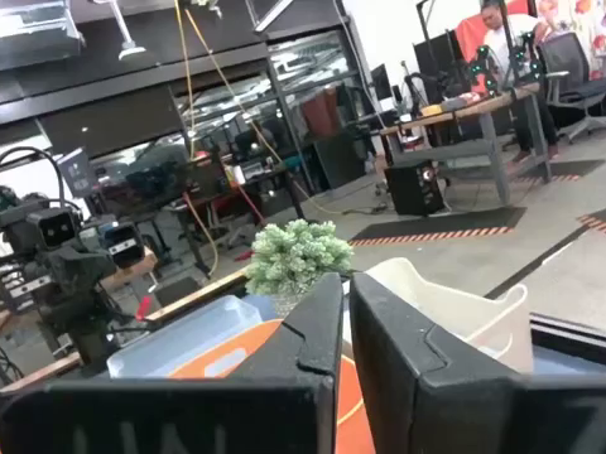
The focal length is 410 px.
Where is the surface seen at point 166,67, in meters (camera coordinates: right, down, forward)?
(-1.494, -1.748, 4.509)

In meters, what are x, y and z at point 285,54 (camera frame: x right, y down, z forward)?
(-0.207, -2.136, 5.083)

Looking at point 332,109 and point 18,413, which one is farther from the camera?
point 332,109

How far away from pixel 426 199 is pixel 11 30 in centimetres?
395.1

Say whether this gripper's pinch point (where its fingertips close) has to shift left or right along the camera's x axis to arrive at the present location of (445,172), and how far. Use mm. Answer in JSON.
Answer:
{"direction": "right", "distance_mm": 1543}

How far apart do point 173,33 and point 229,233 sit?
2.296 meters

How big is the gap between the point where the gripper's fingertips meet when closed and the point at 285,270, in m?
0.437

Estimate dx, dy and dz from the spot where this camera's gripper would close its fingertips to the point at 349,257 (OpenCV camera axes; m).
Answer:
(0.055, 0.027, 0.497)

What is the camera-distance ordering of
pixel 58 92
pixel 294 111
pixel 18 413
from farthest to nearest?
pixel 294 111
pixel 58 92
pixel 18 413

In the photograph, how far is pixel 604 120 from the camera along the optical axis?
445.2 cm

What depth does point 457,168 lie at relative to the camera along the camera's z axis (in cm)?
438.4

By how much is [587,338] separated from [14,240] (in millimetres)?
679

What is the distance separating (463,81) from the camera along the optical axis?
11.702ft

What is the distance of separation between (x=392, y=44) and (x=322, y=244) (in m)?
5.070

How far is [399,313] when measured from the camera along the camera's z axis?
0.080m

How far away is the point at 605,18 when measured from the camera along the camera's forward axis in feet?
13.640

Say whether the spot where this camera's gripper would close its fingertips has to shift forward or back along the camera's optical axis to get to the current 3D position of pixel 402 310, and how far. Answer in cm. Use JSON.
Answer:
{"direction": "back", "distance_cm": 2.8}

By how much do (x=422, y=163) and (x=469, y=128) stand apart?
0.525 m

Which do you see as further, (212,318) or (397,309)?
(212,318)

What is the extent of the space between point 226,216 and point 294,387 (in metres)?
4.806

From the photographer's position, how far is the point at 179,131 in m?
4.596

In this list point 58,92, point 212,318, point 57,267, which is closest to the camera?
point 57,267

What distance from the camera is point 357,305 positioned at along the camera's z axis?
90 mm

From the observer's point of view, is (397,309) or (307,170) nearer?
(397,309)

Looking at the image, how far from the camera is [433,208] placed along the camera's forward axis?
3.868 meters

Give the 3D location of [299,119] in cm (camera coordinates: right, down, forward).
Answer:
(-3.5, -136.1, 518.3)

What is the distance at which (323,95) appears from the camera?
17.360ft
